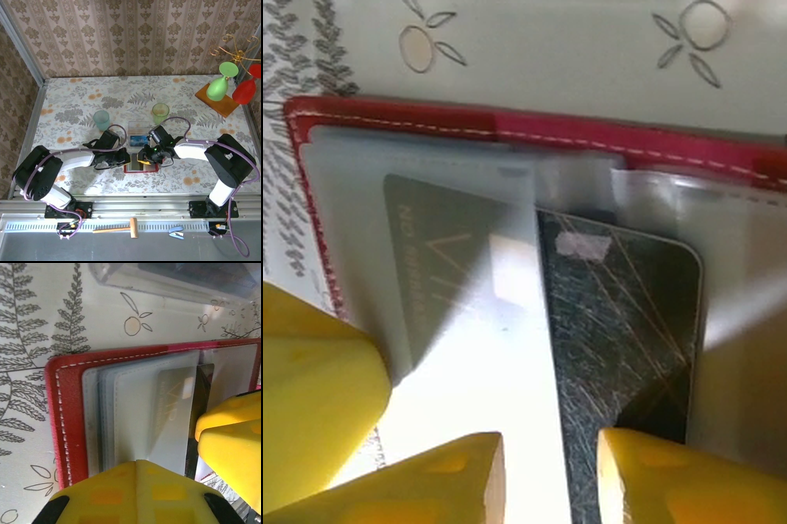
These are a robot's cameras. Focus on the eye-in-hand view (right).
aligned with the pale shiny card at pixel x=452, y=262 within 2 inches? Yep.
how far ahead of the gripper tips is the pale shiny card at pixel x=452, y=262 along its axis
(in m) 0.024
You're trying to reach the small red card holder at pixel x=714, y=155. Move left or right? right
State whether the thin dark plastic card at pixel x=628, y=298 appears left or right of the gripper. right
